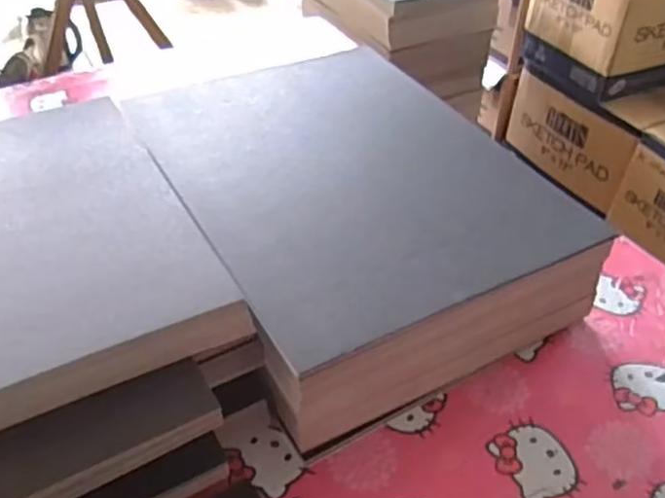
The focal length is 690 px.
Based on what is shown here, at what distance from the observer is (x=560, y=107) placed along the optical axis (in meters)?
1.96

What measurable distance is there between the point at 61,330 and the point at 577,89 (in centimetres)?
167.3

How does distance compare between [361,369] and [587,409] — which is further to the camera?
[587,409]

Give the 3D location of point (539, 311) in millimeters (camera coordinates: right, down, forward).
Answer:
(222, 67, 739)

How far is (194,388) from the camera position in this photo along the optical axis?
57.2 centimetres

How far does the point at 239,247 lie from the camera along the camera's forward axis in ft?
2.25

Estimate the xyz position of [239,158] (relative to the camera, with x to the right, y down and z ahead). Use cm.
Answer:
(-11.1, -10.8, 81.8)

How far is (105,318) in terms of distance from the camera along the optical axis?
22.26 inches

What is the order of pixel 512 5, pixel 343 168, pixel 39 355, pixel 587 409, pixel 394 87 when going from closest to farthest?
pixel 39 355 → pixel 587 409 → pixel 343 168 → pixel 394 87 → pixel 512 5

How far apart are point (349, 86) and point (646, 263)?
45.4 centimetres

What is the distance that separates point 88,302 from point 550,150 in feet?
5.69

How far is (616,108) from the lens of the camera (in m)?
1.81

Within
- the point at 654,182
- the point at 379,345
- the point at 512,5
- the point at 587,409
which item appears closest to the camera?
the point at 379,345

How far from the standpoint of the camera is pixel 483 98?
7.630ft

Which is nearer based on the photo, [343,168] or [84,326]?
[84,326]

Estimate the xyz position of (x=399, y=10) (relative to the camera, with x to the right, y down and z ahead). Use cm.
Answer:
(17.9, -63.8, 183.6)

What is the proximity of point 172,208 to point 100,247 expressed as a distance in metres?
0.08

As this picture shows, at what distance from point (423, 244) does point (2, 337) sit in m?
0.39

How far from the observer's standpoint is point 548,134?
2042mm

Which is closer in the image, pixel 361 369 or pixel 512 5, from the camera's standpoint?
pixel 361 369

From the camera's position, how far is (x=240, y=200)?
0.75 metres

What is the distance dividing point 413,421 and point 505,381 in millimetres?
118

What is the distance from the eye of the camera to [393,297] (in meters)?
0.65
